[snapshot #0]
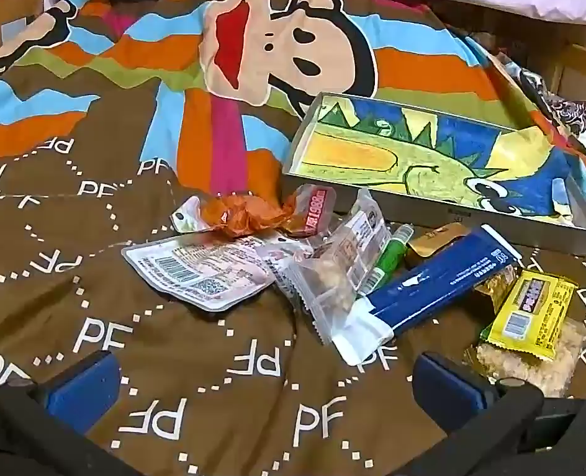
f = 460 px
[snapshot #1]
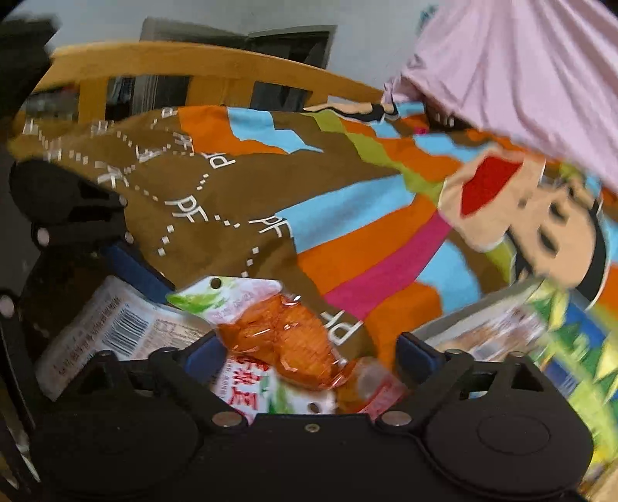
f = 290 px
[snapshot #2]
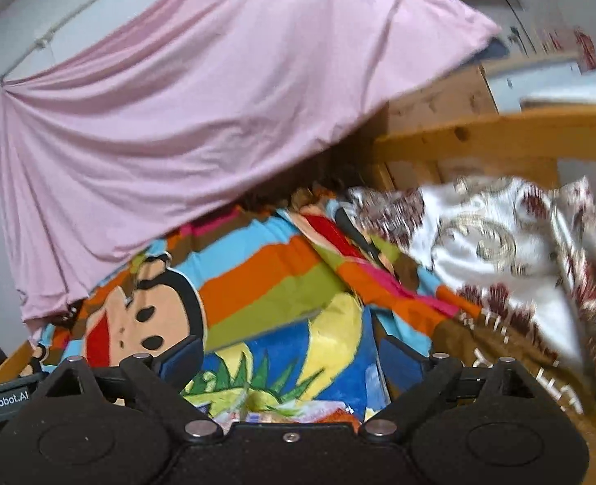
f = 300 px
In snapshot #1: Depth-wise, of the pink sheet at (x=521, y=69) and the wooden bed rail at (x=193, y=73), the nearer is the wooden bed rail.
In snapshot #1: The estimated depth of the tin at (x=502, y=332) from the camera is 19.2 cm.
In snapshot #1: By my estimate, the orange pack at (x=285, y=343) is 14.8 cm from the camera.
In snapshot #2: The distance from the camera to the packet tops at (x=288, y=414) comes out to 27.4 cm.
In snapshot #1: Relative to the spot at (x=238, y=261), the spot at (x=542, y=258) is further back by 11.0 cm.
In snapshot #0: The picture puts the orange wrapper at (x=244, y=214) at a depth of 38.4 cm.
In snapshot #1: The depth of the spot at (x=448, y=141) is 48.3 cm.
